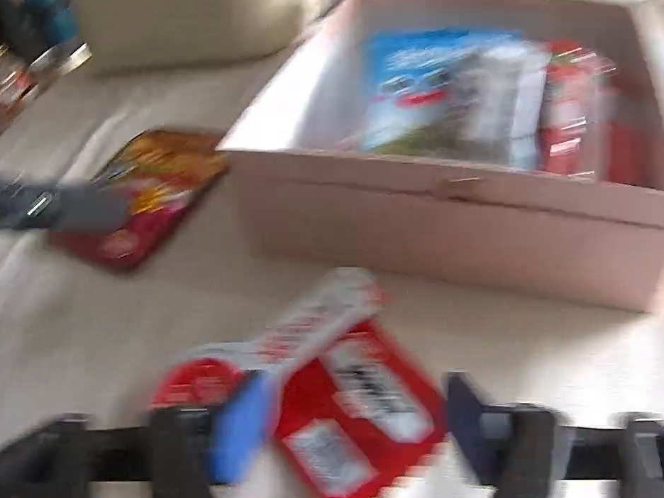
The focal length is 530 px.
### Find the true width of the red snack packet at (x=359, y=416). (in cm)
The breadth of the red snack packet at (x=359, y=416) is about 6.0 centimeters.

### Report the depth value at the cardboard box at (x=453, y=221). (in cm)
From the lens, the cardboard box at (x=453, y=221) is about 21.6 centimeters away.

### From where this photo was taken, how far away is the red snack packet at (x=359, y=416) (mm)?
In camera coordinates, the red snack packet at (x=359, y=416) has a depth of 190 millimeters.

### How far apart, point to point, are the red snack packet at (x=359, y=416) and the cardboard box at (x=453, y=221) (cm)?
The distance separating the red snack packet at (x=359, y=416) and the cardboard box at (x=453, y=221) is roughly 8.8 centimeters.

